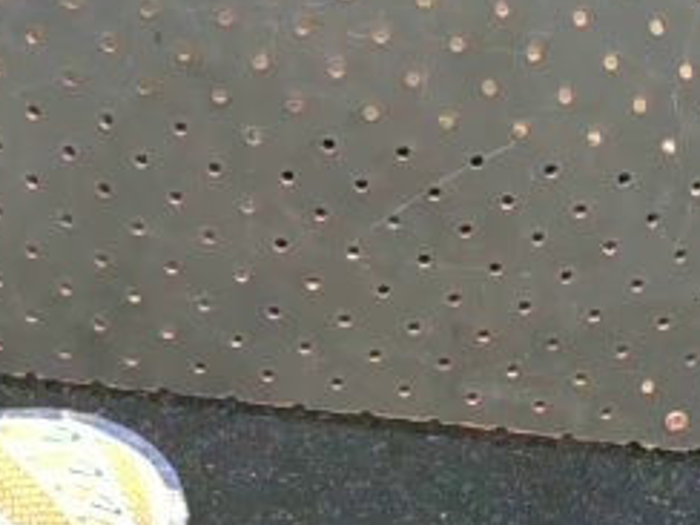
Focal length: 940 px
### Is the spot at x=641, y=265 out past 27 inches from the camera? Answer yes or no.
no

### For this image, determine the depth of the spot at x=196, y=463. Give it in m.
0.329 metres

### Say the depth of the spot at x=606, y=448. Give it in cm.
36.3 centimetres

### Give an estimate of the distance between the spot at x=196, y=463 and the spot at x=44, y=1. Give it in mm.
166 millimetres

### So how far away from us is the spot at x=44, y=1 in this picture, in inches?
12.3 inches

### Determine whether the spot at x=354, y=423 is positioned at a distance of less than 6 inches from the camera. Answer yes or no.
no

